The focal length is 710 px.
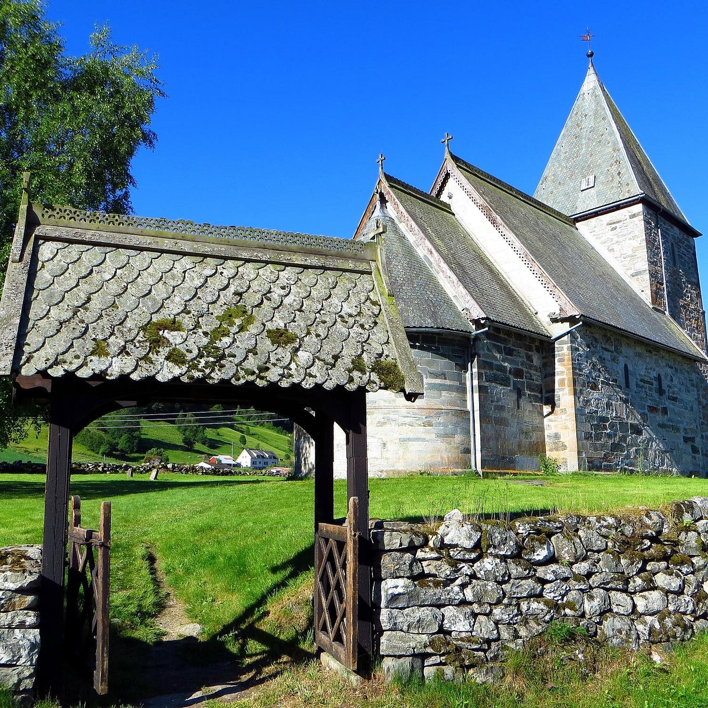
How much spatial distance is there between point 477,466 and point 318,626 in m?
11.8

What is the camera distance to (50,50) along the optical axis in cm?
2088

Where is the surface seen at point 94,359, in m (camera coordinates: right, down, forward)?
(-2.23, 0.04, 6.12)

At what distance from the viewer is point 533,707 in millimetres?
6418

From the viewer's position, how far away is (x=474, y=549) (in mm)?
7066

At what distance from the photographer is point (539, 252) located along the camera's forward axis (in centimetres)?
2355

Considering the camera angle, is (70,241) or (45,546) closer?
(45,546)

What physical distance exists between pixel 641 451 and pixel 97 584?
2117 cm

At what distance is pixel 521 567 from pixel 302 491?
9.77 m

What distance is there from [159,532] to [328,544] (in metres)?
6.55

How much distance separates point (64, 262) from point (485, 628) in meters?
5.38

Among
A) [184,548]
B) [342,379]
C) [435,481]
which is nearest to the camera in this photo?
[342,379]

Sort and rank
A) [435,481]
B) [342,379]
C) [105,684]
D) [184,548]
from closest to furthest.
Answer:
[105,684] → [342,379] → [184,548] → [435,481]

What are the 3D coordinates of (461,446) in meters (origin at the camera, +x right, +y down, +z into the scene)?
(2.79, 2.40, 18.52)

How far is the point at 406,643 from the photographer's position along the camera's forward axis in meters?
6.68

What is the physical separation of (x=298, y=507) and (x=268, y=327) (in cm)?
748

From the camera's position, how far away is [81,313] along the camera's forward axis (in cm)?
646

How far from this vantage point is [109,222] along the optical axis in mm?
7199

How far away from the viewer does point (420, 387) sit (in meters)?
6.93

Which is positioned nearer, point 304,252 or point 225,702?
point 225,702

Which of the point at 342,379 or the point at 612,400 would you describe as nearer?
the point at 342,379

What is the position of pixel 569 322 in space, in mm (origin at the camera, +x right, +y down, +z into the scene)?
(6442, -943, 21250)

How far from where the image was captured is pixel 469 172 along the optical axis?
25.9 m
